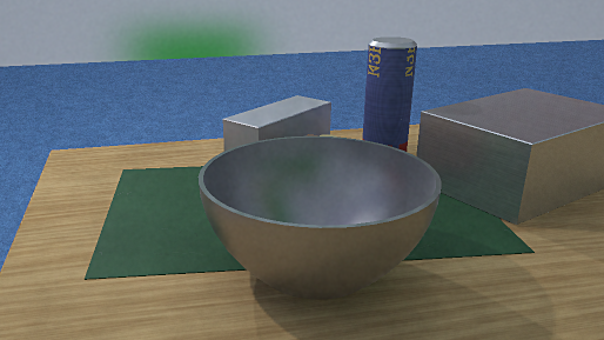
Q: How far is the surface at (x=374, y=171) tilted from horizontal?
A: 74 degrees
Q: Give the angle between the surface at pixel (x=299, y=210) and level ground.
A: 51 degrees
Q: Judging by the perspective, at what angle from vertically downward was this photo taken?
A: 69 degrees
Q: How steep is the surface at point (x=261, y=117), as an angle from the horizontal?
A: 0 degrees
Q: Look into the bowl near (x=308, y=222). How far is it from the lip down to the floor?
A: 7.8 cm
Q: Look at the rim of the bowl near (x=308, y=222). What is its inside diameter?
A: 16.7 cm
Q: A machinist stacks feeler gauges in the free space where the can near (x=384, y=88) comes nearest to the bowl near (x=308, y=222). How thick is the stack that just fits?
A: 16.5 cm
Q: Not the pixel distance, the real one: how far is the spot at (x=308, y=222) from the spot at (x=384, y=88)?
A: 21.7 cm
